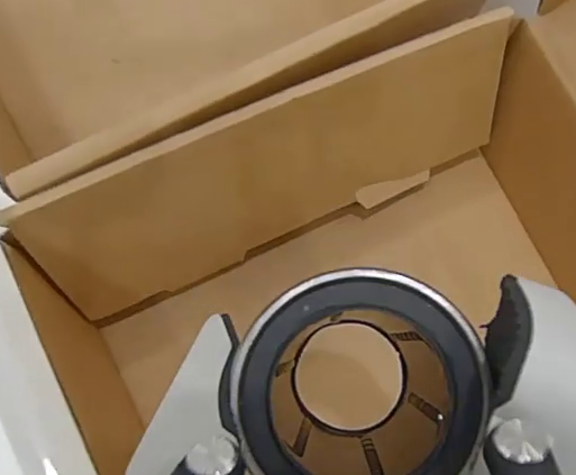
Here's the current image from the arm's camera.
The range from the camera to pixel [533, 350] is 90 millimeters.
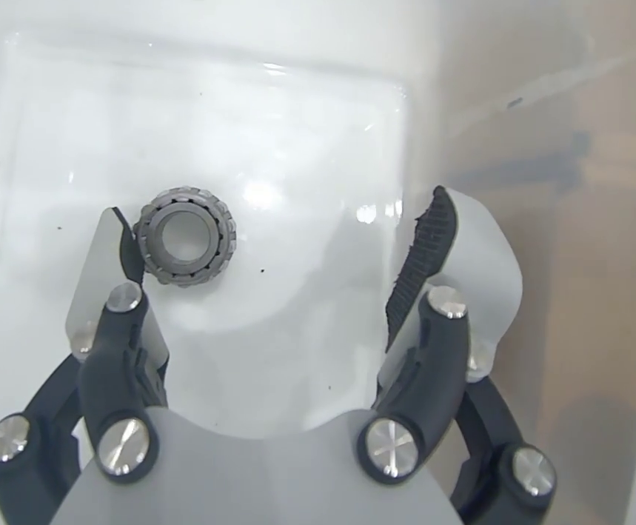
The range from the camera to the bearing seen at [187, 237] is 127 millimeters.
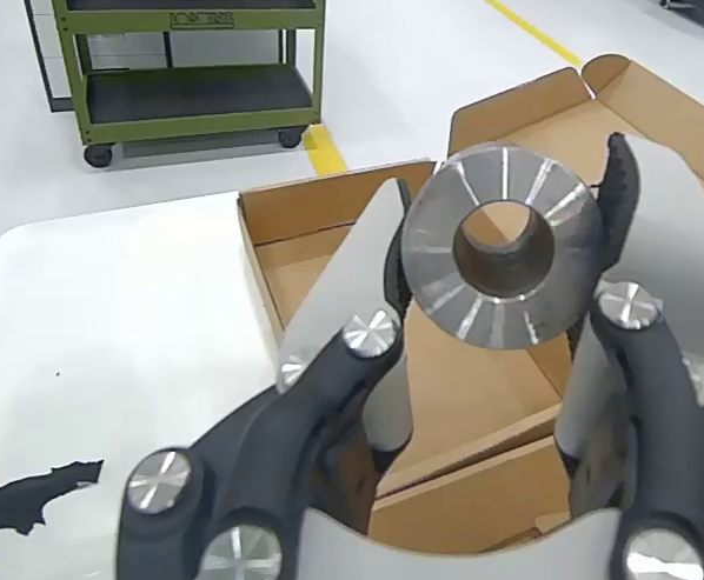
The range from the camera to pixel [598, 227] is 101 millimeters.
